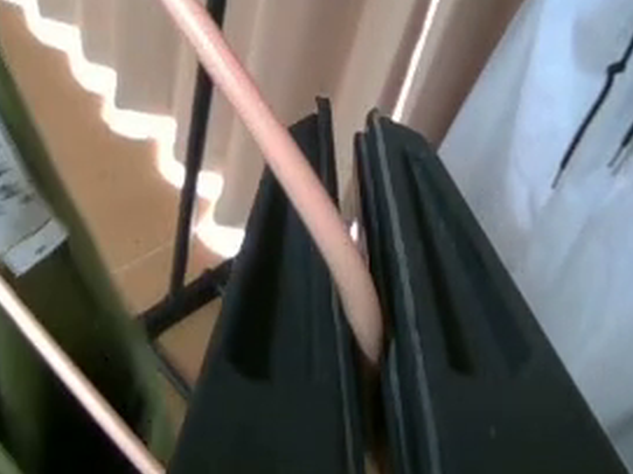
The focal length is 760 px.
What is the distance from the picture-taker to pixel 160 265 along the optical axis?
4.146 feet

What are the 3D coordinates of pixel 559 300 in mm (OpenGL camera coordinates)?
(133, -34, -429)

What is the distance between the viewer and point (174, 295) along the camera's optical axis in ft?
3.947

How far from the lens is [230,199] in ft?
4.143

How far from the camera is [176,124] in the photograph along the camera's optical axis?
1308 mm

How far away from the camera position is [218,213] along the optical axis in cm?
131.6

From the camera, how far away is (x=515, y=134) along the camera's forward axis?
0.469 meters

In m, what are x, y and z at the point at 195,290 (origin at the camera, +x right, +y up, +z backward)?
(-0.196, -0.084, -1.224)

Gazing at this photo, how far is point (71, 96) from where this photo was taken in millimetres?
1481

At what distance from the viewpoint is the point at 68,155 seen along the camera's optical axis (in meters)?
1.393

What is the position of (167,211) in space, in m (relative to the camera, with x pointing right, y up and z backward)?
(-0.264, 0.046, -1.335)

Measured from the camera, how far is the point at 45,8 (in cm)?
138.6

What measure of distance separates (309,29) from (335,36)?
5.8 centimetres
